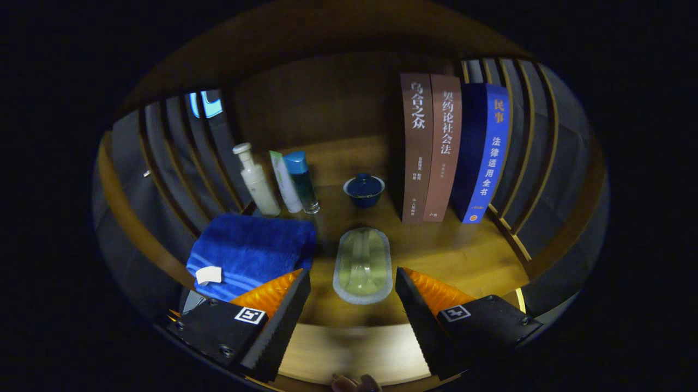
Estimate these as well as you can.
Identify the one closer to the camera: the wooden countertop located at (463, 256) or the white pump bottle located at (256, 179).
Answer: wooden countertop
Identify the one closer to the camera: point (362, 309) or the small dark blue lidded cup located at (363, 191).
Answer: point (362, 309)
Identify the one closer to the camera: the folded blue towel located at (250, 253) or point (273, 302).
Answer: point (273, 302)
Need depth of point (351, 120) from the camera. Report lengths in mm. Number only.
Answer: 323
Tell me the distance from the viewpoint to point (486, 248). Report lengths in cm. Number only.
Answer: 21.5
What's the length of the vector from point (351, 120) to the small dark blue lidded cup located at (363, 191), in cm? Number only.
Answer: 17.0
